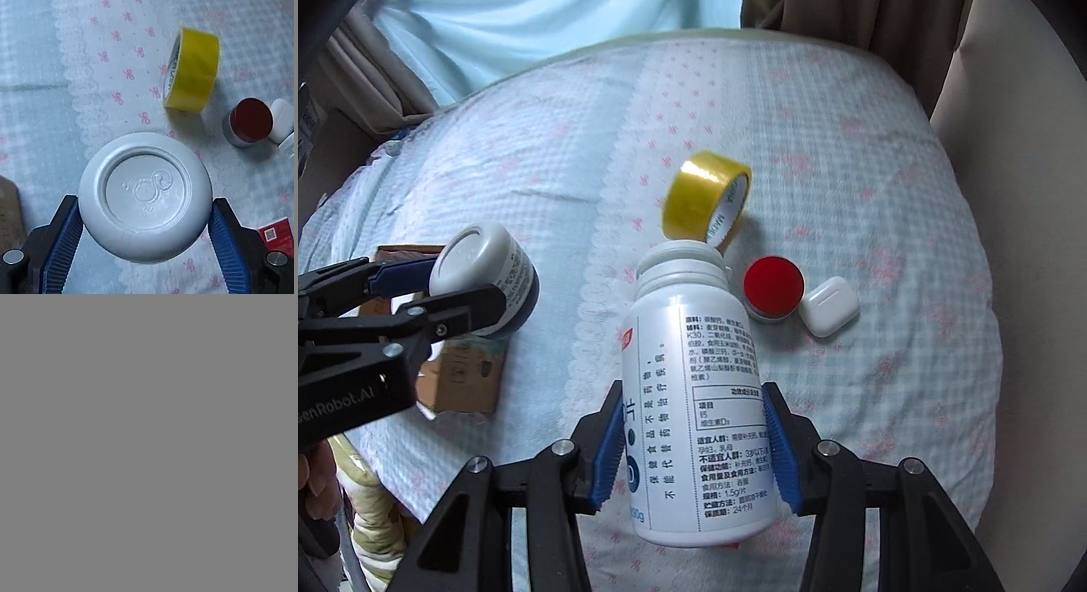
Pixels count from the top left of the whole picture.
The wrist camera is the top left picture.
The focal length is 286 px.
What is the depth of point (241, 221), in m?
0.318
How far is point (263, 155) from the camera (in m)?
0.346
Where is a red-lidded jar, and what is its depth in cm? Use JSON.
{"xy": [247, 122], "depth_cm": 31.5}
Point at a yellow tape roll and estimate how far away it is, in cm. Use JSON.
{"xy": [193, 75], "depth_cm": 27.7}
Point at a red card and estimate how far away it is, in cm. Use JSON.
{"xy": [277, 237], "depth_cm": 27.7}
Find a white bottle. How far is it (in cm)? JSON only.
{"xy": [146, 202], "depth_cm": 9.7}
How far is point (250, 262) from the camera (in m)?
0.071
